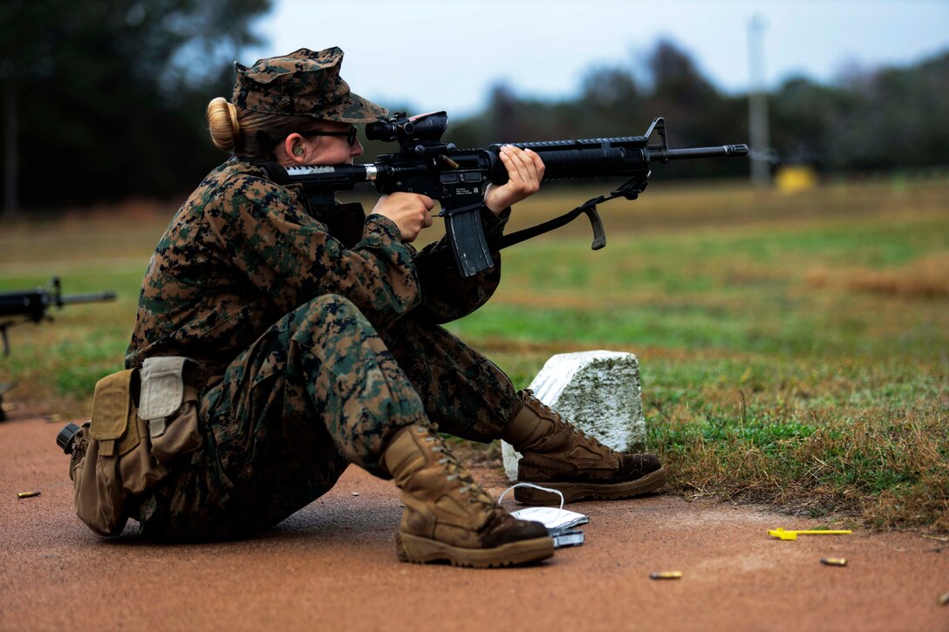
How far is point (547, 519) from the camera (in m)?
4.137
